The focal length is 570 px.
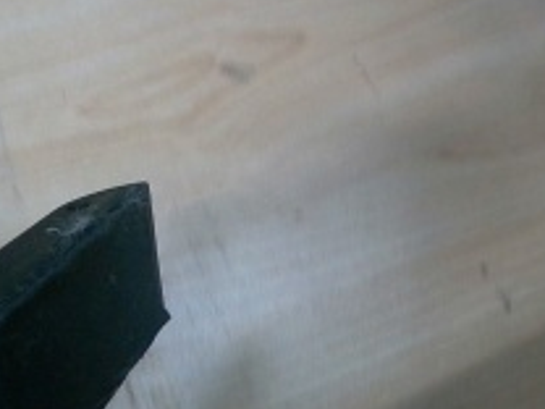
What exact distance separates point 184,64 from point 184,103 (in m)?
0.01

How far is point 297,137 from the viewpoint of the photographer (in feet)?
0.48

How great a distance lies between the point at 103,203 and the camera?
0.274ft

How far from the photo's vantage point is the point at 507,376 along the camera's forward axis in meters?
0.11

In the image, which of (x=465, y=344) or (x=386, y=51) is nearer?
(x=465, y=344)

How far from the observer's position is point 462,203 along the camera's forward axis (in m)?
0.13

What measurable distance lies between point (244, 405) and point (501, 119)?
93mm

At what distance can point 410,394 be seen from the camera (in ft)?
0.37

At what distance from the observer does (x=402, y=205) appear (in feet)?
0.44

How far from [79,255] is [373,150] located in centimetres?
8.5

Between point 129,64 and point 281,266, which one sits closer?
point 281,266

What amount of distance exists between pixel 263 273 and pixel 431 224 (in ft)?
0.13

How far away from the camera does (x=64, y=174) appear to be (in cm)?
14.9

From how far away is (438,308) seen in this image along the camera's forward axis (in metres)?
0.12

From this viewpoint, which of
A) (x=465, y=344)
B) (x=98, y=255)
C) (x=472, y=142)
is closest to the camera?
(x=98, y=255)

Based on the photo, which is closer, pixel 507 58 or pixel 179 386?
pixel 179 386

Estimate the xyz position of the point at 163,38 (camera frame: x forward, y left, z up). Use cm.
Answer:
(16.7, 3.0, 4.7)

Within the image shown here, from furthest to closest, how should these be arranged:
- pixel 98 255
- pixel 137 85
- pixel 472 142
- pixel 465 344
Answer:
pixel 137 85
pixel 472 142
pixel 465 344
pixel 98 255

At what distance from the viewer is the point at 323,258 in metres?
0.13

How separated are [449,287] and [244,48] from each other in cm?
8.7

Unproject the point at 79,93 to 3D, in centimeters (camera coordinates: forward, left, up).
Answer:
(16.0, 4.9, 2.9)

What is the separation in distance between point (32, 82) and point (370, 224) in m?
0.10

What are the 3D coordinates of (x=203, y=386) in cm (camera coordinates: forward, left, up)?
(12.1, 1.3, -3.7)
